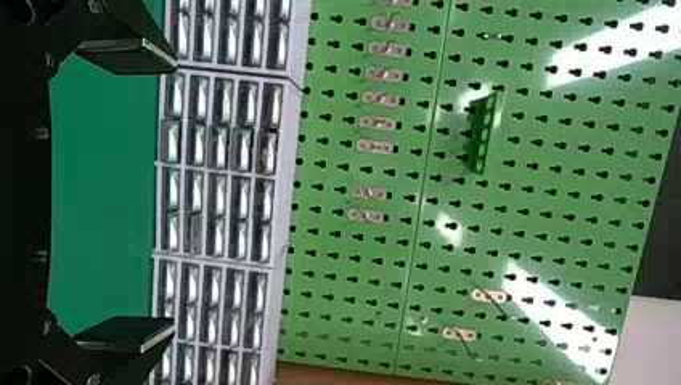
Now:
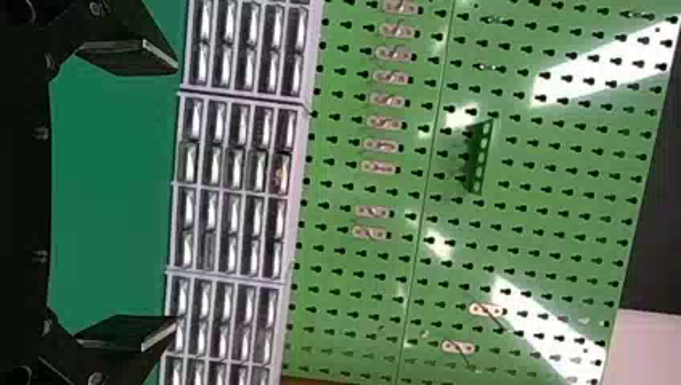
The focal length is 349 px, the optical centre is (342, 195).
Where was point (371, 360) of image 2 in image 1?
[369, 346]
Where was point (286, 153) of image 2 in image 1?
[273, 130]
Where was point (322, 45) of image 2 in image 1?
[313, 16]
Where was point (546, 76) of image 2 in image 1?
[558, 45]
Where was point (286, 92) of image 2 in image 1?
[272, 65]
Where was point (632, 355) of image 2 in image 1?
[645, 344]
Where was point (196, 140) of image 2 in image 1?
[178, 117]
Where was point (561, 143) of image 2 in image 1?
[572, 118]
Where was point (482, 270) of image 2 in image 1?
[485, 254]
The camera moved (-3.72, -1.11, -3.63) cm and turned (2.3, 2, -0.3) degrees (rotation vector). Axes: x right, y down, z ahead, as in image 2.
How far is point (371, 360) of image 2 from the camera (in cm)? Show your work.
Match in image 1: (369, 346)
Lens distortion: small
With the camera's turn undone = (369, 346) rotated by (-2.3, -2, 0.3) degrees = (356, 363)
Parallax in x = 356 - 371 = -15 px
Pixels from centre = 356 - 342 = 14 px
Depth = (focal length * move right - pixels from centre * move ahead) / parallax = (349 * (-3.72) - 14 * (-3.63)) / (-15) = (-1298.28 - (-50.82)) / (-15) = -1247.46 / (-15) = 83.2 cm
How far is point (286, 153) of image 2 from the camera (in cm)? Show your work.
Match in image 1: (273, 130)
Lens distortion: small
With the camera's turn undone = (273, 130) rotated by (-2.3, -2, 0.3) degrees = (261, 144)
Parallax in x = 261 - 286 = -25 px
Pixels from centre = 261 - 342 = -81 px
Depth = (focal length * move right - pixels from centre * move ahead) / parallax = (349 * (-3.72) - (-81) * (-3.63)) / (-25) = (-1298.28 - 294.03) / (-25) = -1592.31 / (-25) = 63.7 cm
